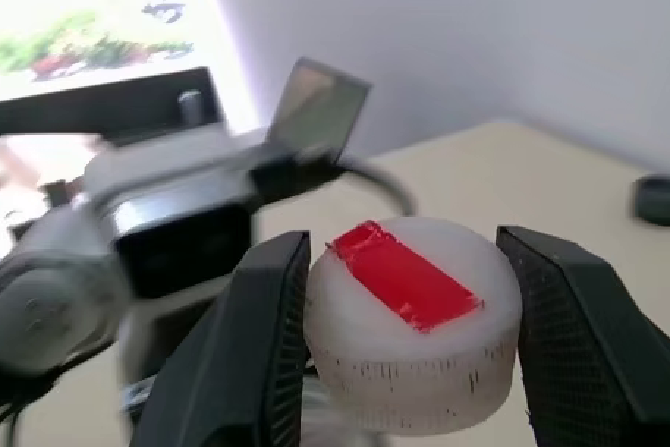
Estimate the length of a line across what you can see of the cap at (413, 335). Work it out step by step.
Actual size ~ 3.5 cm
Edge pixels: (413, 217), (413, 434)
Size in the image = 434 - 217 = 217 px
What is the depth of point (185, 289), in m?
0.183
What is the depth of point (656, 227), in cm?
58.8
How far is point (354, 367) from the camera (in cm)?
8.4
